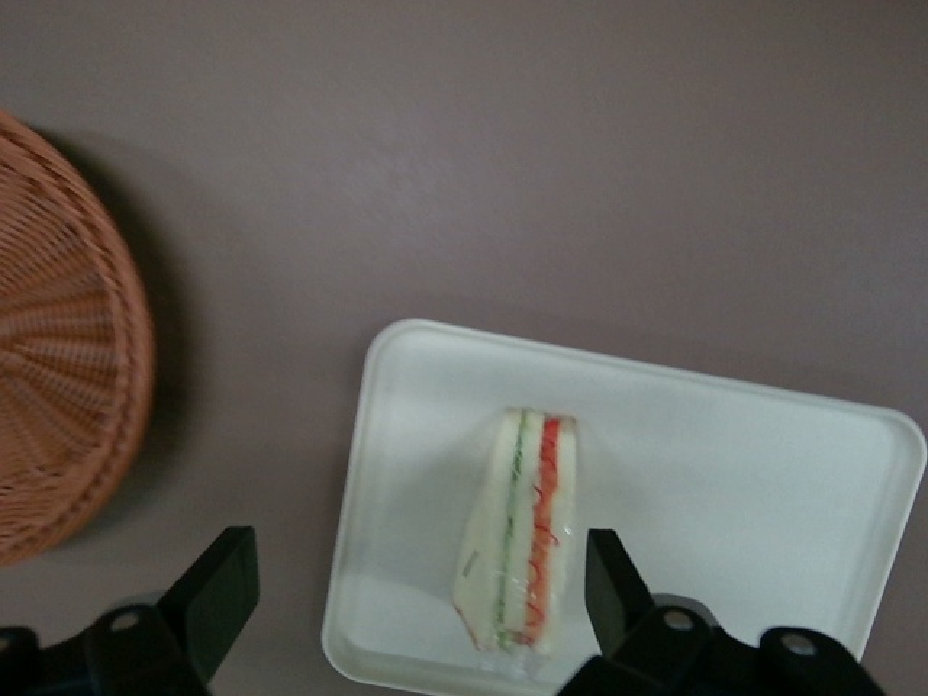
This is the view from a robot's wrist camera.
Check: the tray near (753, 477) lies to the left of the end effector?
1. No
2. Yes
1.
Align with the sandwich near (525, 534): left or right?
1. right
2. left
1.
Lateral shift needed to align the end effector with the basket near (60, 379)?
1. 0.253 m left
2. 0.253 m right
1.
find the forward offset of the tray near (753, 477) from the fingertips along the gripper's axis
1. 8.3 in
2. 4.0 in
1.
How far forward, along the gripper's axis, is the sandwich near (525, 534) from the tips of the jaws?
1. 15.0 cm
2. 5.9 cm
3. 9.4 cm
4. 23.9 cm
1.
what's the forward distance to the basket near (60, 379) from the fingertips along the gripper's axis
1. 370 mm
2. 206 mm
2.
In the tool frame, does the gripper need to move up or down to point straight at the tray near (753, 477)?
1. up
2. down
2.
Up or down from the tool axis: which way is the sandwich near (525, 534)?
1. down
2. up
1.
